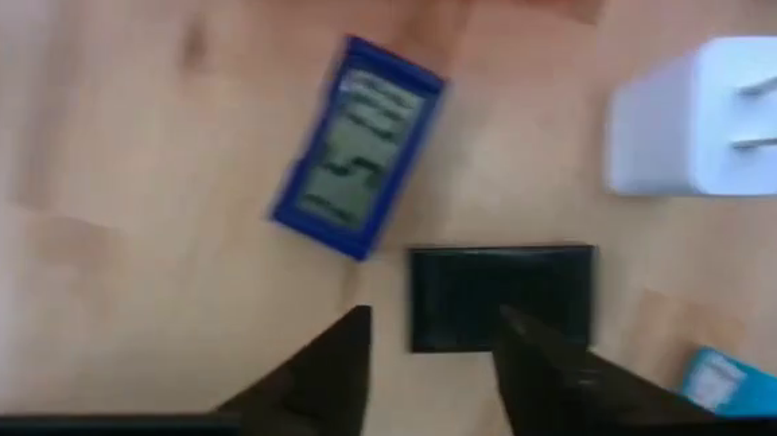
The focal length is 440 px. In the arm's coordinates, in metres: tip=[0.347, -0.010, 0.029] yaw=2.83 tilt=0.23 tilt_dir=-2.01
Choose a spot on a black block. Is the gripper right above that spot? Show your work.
Black block: pixel (501, 296)
Spot straight below the gripper: (425, 295)
Gap right in the image ≈ 0.024 m
Gap up in the image ≈ -0.001 m
Image right, in the arm's axes = (cos(yaw), sin(yaw)) = (cos(2.83), sin(2.83)) = (-0.952, 0.307)
Image up, in the arm's axes = (-sin(yaw), cos(yaw)) = (-0.307, -0.952)
Move = gap right * image right + gap up * image up = 0.024 * (-0.952, 0.307) + (-0.001) * (-0.307, -0.952) = (-0.023, 0.008) m
Target = tip + move = (0.347, -0.010) + (-0.023, 0.008) = (0.324, -0.002) m
Length of the move = sqrt((-0.023)^2 + 0.008^2) = 0.024 m
Lined up (within 0.02 m)? 0.024 >= 0.02, so no
